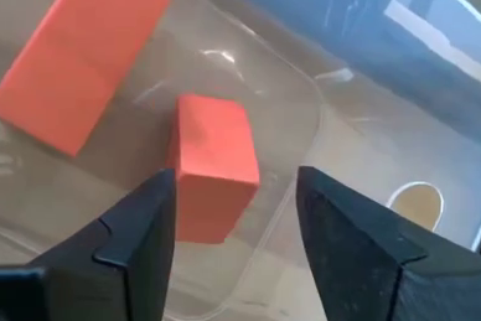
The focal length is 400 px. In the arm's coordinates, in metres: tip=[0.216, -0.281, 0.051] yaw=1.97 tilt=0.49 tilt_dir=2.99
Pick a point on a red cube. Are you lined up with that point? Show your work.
Red cube: pixel (213, 166)
Going straight down, the gripper lands at: (212, 174)
Gap right in the picture: about 0.001 m
Gap up in the picture: about 0.002 m
Picture right, in the arm's axes = (cos(yaw), sin(yaw)) = (cos(1.97), sin(1.97)) = (-0.389, 0.921)
Picture up, in the arm's axes = (-sin(yaw), cos(yaw)) = (-0.921, -0.389)
Move = gap right * picture right + gap up * picture up = 0.001 * (-0.389, 0.921) + 0.002 * (-0.921, -0.389) = (-0.002, 0.000) m
New position = tip + move = (0.216, -0.281) + (-0.002, 0.000) = (0.214, -0.281) m
Distance to move = sqrt((-0.002)^2 + 0.000^2) = 0.002 m
Lined up (within 0.02 m)? 0.002 < 0.02, so yes
